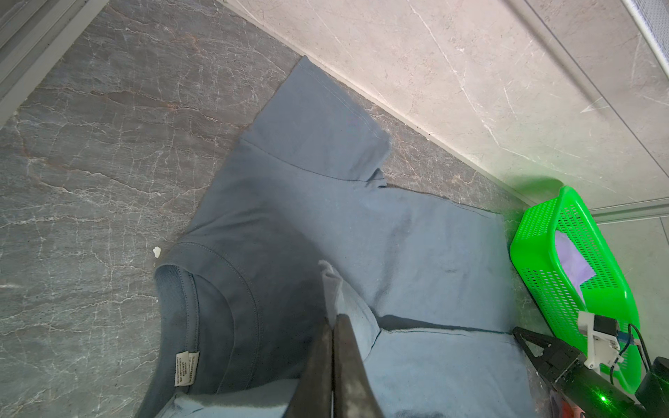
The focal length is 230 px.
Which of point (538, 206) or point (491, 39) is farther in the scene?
point (538, 206)

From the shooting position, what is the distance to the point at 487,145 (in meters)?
0.525

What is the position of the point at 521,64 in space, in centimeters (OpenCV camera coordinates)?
(29.0, -19.5, 36.1)

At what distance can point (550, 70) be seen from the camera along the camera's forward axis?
0.360 metres

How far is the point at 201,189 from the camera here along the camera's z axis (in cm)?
26.9

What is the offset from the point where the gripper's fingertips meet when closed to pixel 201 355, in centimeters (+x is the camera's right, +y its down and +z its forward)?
(-13.2, 9.6, 14.1)

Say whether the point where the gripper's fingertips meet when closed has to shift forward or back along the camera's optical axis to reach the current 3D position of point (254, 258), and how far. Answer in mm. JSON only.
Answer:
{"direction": "forward", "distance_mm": 185}

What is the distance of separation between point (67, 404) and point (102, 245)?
11.8cm

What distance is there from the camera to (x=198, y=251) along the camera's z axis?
0.254 m

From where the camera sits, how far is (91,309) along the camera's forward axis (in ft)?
0.678

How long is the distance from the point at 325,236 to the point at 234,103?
207mm

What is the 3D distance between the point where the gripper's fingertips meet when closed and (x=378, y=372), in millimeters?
288

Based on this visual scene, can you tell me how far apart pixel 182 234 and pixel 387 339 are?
0.298 meters

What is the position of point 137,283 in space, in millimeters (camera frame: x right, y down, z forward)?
(-189, 76, 225)

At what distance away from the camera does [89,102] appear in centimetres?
23.9

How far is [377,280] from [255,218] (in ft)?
0.646

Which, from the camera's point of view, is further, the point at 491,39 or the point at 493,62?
the point at 493,62

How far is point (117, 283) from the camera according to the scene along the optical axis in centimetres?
21.9

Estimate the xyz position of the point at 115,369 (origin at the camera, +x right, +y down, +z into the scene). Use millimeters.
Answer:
(-191, 139, 205)

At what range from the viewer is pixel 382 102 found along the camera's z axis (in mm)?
454

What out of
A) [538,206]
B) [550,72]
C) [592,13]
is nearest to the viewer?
[592,13]

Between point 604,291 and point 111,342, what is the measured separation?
996mm

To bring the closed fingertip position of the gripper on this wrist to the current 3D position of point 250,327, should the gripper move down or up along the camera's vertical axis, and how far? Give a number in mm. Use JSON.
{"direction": "down", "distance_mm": 82}

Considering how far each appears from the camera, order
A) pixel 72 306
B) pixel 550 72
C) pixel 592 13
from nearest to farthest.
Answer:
1. pixel 72 306
2. pixel 592 13
3. pixel 550 72

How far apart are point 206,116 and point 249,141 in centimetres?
5.6

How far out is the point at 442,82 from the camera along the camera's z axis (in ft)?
1.355
